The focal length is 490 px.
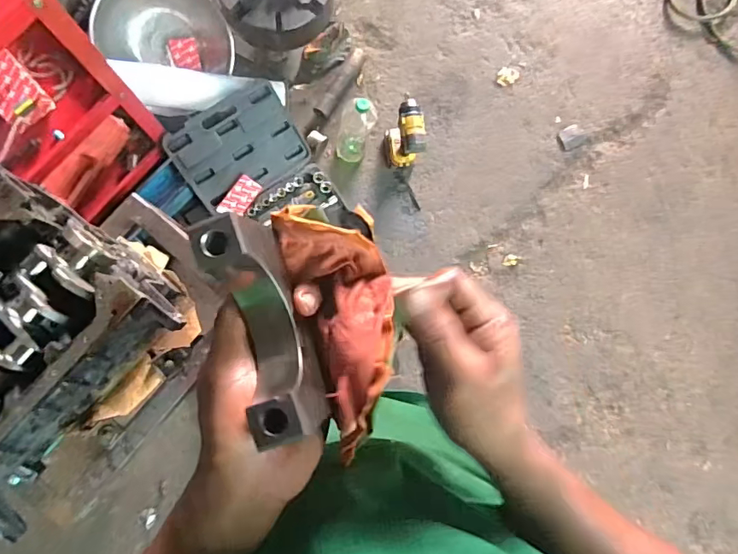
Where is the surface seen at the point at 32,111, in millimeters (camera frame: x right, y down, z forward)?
(-714, -350, 1040)

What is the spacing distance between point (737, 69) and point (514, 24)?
84.8 cm

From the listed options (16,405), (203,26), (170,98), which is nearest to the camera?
(16,405)

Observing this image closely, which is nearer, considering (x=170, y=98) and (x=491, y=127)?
(x=170, y=98)

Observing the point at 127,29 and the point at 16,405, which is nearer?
the point at 16,405

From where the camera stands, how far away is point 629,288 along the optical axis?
1564 millimetres

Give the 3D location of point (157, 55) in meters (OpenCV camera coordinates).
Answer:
(-0.620, -0.650, 1.440)

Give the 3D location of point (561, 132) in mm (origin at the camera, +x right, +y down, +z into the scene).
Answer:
(624, -469, 1591)

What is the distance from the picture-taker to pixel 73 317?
785mm

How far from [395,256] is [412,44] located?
68.4 centimetres

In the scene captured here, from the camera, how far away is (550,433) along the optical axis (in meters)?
1.517

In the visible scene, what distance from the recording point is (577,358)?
155.1cm

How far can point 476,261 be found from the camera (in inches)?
59.90

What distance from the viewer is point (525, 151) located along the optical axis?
5.126 ft

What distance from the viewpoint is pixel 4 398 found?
2.542 ft

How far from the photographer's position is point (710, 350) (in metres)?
1.587

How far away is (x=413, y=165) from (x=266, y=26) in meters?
0.558

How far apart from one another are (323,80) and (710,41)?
135.5cm

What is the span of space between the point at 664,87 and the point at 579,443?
121.2 centimetres

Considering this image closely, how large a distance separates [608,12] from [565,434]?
139.3cm

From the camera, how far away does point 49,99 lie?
1.056 metres

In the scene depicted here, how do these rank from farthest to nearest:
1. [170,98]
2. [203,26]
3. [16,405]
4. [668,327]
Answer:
[668,327]
[203,26]
[170,98]
[16,405]

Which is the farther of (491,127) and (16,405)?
(491,127)
